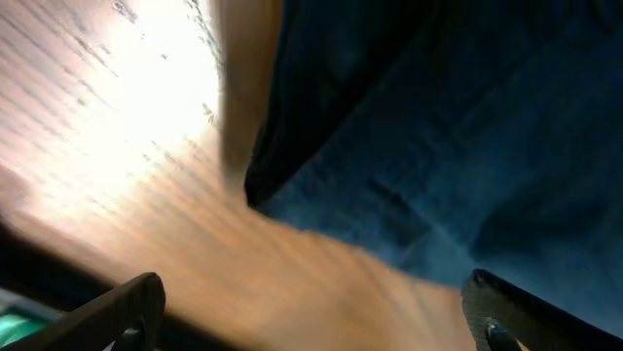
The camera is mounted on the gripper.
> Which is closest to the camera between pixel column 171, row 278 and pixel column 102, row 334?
Pixel column 102, row 334
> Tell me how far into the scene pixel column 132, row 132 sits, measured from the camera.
4.0 inches
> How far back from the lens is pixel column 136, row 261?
5.8 inches
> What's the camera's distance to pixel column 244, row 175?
4.5 inches
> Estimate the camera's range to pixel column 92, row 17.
3.1 inches
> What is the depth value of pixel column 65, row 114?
3.8 inches
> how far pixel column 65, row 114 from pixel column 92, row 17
1.4 inches
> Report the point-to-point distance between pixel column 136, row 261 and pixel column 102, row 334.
3.4 inches
